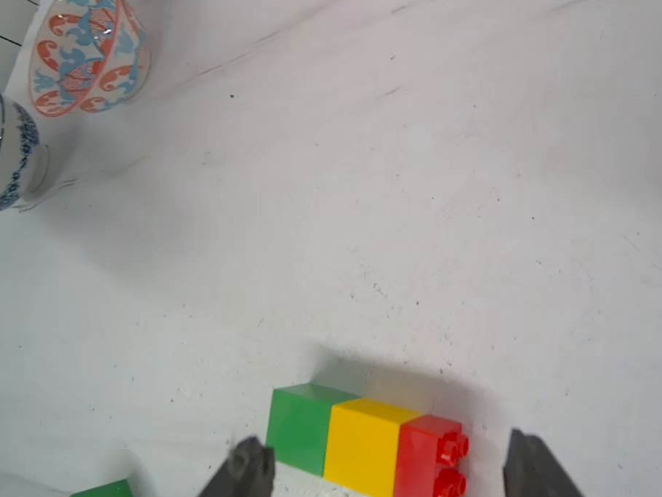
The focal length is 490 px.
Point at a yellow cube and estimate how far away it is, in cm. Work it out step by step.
Pixel: (361, 446)
Endpoints: (328, 431), (396, 455)
Span in the image = √((396 - 328)² + (455 - 431)²) = 72 px
Actual span ≈ 3.7 cm
Depth = focal length · actual span / span in the image = 490 · 3.7 / 72 = 25.2 cm
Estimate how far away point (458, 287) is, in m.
0.262
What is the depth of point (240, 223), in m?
0.349
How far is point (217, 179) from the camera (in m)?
0.371
